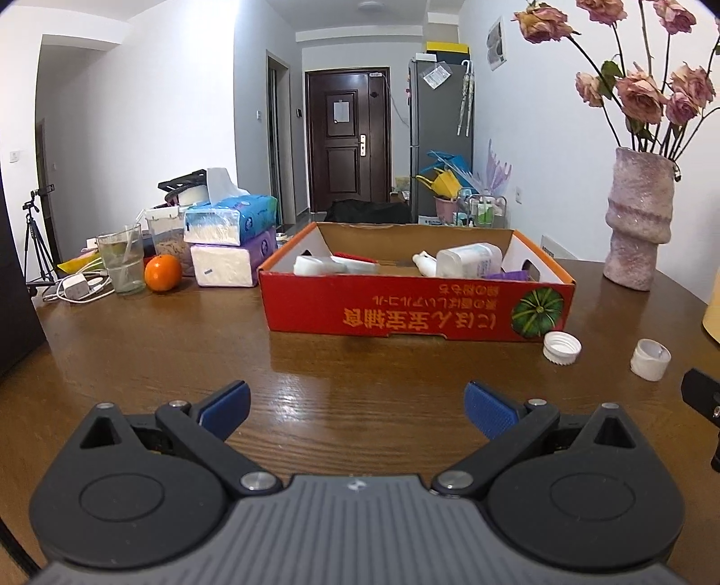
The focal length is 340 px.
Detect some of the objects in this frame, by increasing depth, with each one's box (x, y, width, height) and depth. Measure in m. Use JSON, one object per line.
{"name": "white plastic cap", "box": [293, 256, 55, 20], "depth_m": 0.277}
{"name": "white plastic cap", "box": [544, 332, 38, 34], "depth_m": 0.289}
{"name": "red cardboard box", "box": [259, 223, 316, 119], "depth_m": 0.324}
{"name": "white plastic bottle", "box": [436, 243, 67, 36], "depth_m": 0.397}
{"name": "blue tissue pack", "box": [184, 195, 93, 51], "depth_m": 0.439}
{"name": "white power adapter", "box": [62, 273, 28, 28], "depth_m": 0.448}
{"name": "clear drinking glass", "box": [97, 224, 48, 71], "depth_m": 0.451}
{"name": "orange fruit", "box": [144, 255, 39, 37], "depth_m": 0.458}
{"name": "purple white tissue pack", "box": [191, 228, 86, 60], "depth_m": 0.466}
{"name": "clear plastic container", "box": [145, 207, 50, 70], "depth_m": 0.491}
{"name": "gray refrigerator", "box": [410, 60, 64, 161], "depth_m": 2.590}

